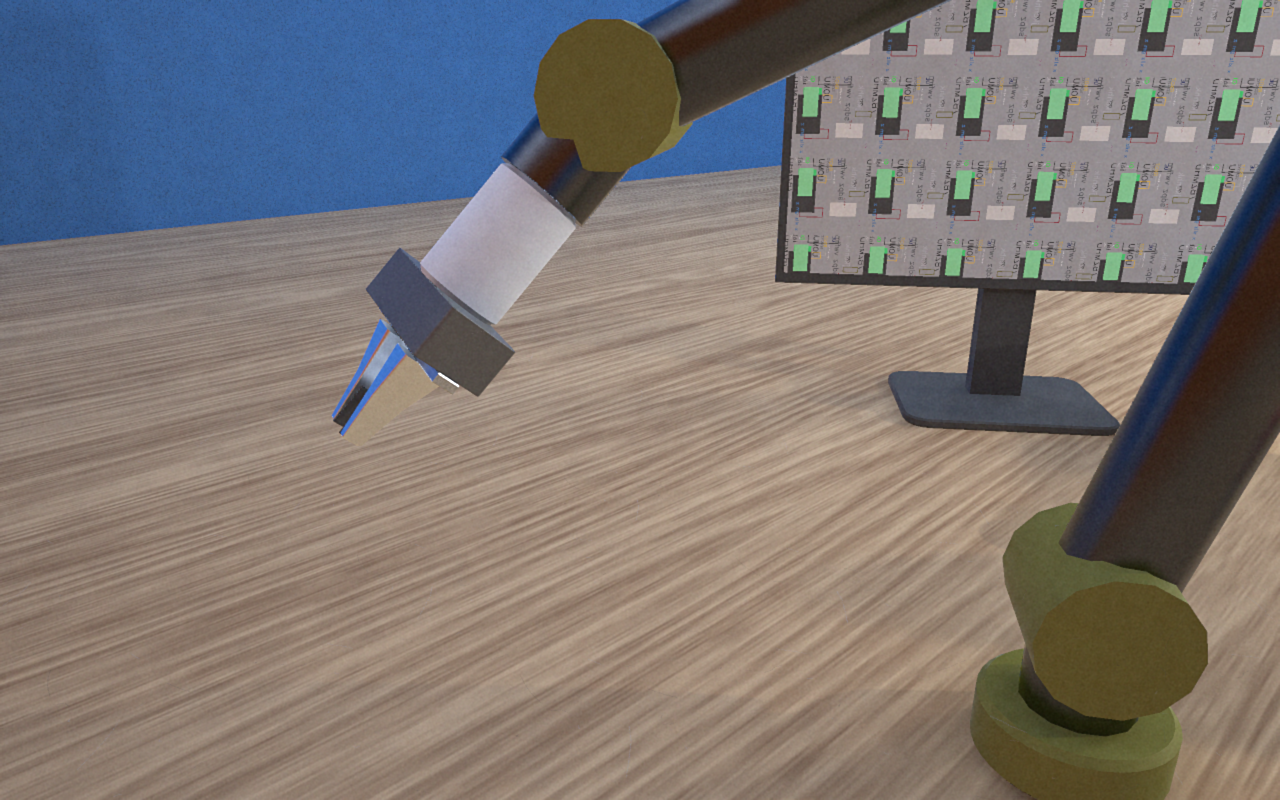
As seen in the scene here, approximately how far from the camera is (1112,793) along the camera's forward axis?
44.4 cm

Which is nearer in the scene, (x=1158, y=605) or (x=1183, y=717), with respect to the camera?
(x=1158, y=605)

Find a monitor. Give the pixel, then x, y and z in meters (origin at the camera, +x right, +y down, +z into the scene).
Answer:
[1026, 172], at (0.396, -0.233, 0.930)

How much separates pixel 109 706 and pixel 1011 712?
1.662 feet

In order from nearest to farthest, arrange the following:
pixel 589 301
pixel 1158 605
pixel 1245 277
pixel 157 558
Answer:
1. pixel 1245 277
2. pixel 1158 605
3. pixel 157 558
4. pixel 589 301

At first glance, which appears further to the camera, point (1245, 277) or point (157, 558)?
point (157, 558)

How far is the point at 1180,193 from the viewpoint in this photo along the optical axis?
0.919 meters

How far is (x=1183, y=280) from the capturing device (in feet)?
3.106

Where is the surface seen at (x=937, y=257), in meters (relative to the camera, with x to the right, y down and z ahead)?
(0.318, -0.152, 0.969)

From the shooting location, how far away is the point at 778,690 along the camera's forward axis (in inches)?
21.47

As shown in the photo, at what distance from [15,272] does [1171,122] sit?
184.1cm

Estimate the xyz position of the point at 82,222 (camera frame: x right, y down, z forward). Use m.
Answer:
(-1.240, -0.395, 2.018)

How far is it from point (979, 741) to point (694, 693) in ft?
0.524

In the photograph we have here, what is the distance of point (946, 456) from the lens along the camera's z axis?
0.881 meters

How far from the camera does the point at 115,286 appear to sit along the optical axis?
1.561 meters

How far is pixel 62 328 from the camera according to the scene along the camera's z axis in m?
1.305

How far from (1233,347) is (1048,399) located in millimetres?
651

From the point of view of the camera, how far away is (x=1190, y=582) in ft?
2.178
